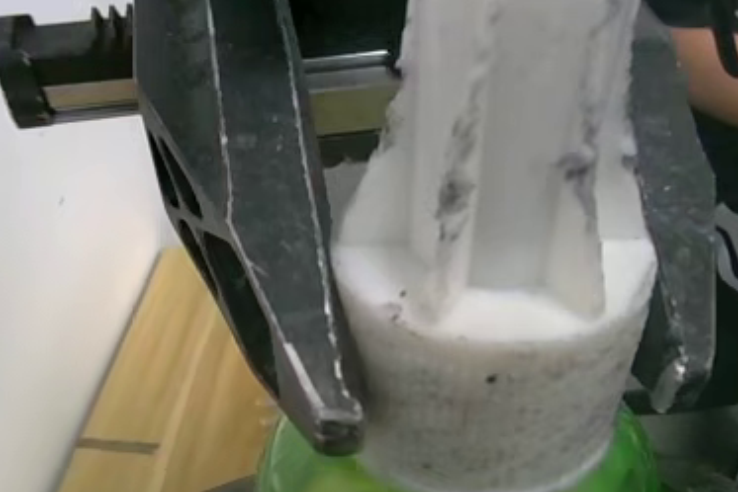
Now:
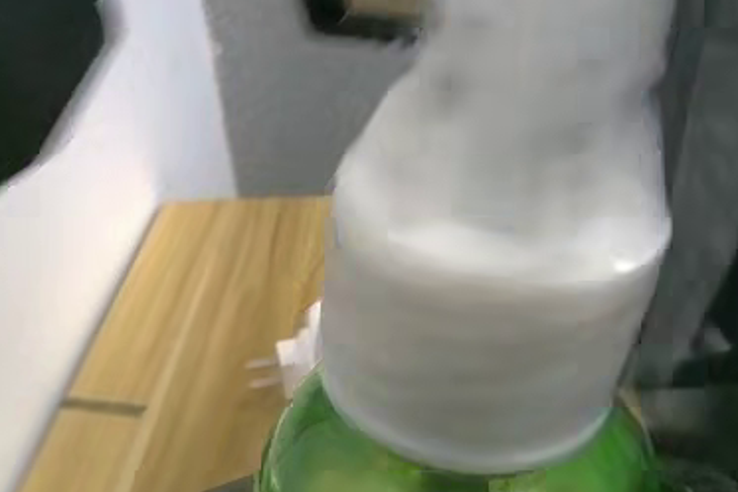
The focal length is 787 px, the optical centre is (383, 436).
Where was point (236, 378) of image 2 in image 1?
[244, 417]
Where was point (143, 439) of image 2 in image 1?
[158, 475]
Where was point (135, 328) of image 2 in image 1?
[145, 371]
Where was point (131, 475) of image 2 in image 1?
out of view
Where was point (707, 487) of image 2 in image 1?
on the gripper
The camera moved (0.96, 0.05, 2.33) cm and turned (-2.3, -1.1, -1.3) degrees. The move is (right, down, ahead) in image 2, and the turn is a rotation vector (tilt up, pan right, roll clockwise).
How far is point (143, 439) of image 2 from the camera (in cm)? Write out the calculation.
Match in image 1: (158, 475)
Lens distortion: small
Without the rotation = (158, 475) rotated by (2.3, 1.1, 1.3) degrees = (174, 438)
Parallax in x = 174 − 143 = 31 px
Pixels from centre = 174 − 383 = -209 px
Depth = (focal length × move right − pixels from centre × move ahead) ÷ parallax = (787 × 0.96 − (-209) × 2.33) ÷ 31 = (755.52 − (-486.97)) ÷ 31 = 1242.49 ÷ 31 = 40.1 cm
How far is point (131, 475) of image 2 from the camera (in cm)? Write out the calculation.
Match in image 1: out of view, so can't triangulate
Depth ≈ 38.0 cm
